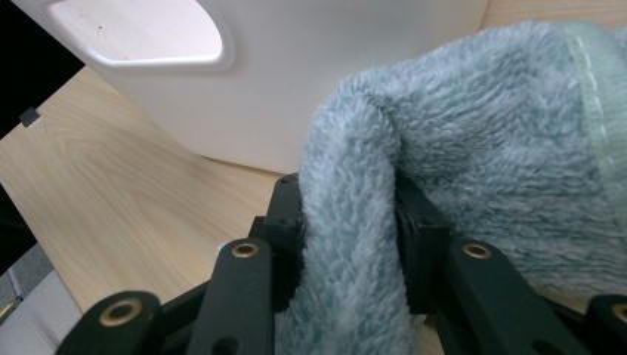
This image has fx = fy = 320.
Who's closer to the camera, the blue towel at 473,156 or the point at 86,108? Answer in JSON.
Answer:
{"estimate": "blue towel at 473,156"}
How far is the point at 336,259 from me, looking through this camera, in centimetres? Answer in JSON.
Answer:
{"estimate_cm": 7.2}
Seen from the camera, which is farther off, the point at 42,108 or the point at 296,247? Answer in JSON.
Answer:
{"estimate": "point at 42,108"}
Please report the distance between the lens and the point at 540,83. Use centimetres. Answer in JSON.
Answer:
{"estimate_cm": 6.9}
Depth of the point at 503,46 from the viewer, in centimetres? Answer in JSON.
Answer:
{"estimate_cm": 7.2}
